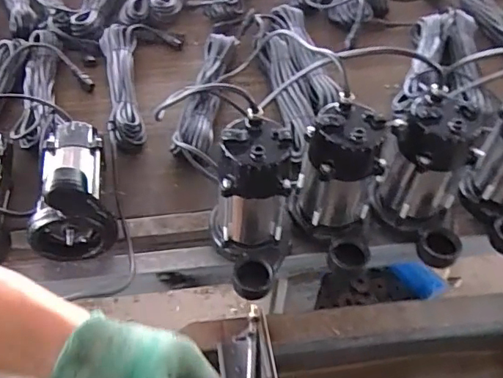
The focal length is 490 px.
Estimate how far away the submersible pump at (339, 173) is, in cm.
67.3
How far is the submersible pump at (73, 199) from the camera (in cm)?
72.4
